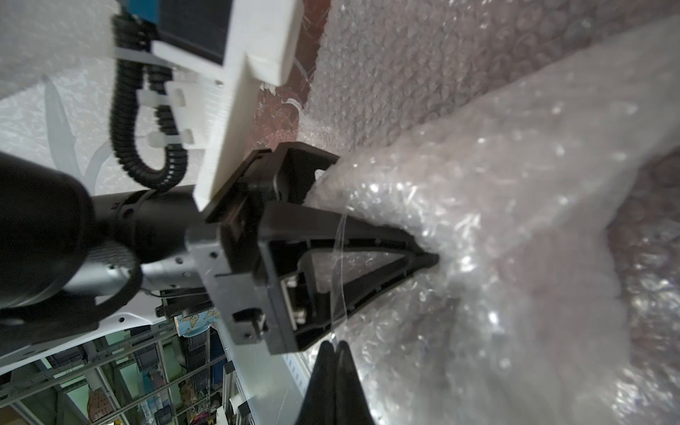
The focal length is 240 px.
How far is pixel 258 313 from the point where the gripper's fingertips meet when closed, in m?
0.04

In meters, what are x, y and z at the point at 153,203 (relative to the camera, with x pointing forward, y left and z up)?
(0.123, 0.092, 0.005)

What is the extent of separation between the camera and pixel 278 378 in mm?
447

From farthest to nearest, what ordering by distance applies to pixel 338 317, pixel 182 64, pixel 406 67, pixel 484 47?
1. pixel 406 67
2. pixel 484 47
3. pixel 338 317
4. pixel 182 64

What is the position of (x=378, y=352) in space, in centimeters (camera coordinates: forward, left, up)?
(10.7, -2.1, -5.8)

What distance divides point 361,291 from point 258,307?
0.151 ft

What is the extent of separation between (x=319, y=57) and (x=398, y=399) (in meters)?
0.25

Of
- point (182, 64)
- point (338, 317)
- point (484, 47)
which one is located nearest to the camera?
point (182, 64)

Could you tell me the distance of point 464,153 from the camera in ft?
0.20

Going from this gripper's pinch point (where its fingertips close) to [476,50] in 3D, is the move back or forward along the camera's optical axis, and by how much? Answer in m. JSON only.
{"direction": "forward", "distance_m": 0.037}

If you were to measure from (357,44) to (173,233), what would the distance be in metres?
0.19

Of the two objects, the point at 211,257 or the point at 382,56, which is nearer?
the point at 211,257

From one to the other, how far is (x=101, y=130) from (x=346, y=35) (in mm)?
524

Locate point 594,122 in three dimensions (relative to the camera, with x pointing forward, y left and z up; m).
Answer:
(0.048, -0.053, 0.017)

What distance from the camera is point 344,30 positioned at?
0.664 ft

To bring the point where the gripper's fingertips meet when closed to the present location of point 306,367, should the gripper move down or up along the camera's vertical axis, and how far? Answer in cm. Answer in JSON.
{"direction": "down", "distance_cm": 15.7}

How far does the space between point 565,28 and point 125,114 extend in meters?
0.20

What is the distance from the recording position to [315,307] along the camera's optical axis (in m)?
0.11

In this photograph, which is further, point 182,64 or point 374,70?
point 374,70

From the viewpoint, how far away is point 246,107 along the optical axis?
10.1 centimetres

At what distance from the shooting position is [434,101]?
154 millimetres

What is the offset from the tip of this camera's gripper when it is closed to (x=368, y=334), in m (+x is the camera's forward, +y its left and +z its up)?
(0.016, -0.016, -0.002)

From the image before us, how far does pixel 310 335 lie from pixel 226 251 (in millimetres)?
53

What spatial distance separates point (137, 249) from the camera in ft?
0.39

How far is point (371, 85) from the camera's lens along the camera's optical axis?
7.45 inches

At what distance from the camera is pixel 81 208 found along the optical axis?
0.10 metres

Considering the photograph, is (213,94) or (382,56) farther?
(382,56)
